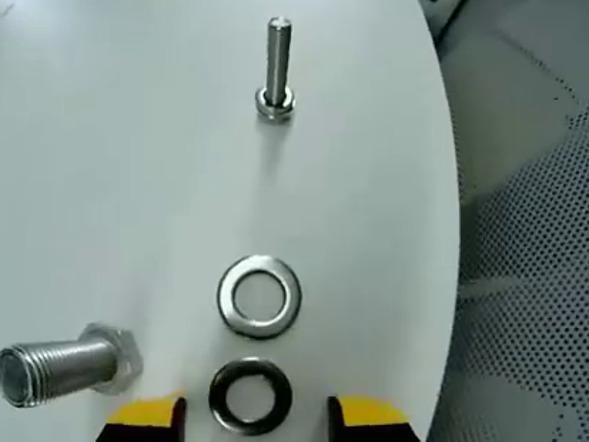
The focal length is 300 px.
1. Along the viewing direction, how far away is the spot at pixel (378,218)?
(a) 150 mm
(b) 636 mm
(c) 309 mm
a
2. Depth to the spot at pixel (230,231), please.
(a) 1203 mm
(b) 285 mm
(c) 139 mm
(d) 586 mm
c
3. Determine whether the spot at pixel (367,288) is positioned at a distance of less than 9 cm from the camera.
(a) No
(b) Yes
a
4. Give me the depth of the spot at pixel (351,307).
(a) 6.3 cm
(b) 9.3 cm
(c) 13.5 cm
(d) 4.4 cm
c
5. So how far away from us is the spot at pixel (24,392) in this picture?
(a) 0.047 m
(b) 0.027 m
a
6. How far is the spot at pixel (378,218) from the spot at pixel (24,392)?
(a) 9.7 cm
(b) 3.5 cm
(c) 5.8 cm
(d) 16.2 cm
d
